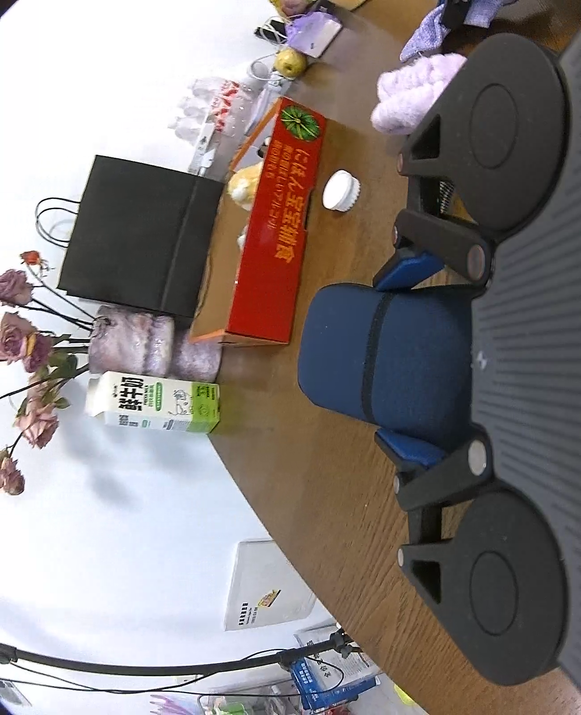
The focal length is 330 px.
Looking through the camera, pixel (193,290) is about 55.4 centimetres away.
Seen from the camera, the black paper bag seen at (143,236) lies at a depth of 50.2 centimetres.
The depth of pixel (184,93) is 55.5 centimetres.
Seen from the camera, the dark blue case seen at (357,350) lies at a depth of 15.5 centimetres.
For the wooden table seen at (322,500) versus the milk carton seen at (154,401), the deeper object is the milk carton.
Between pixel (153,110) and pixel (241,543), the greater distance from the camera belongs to pixel (241,543).
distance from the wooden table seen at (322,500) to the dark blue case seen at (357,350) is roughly 16.1 centimetres
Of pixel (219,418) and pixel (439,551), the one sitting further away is pixel (219,418).
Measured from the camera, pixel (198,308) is 52.2 centimetres away.
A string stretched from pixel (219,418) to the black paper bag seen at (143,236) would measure 34.2 centimetres.
